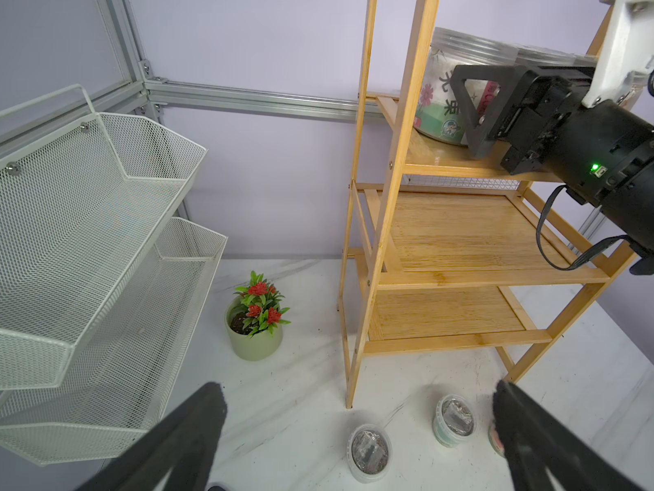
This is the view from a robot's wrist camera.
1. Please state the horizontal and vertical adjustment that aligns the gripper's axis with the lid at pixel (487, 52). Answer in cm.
Right 10.8 cm; up 11.8 cm.
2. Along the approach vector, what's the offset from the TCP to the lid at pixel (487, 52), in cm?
22.0 cm.
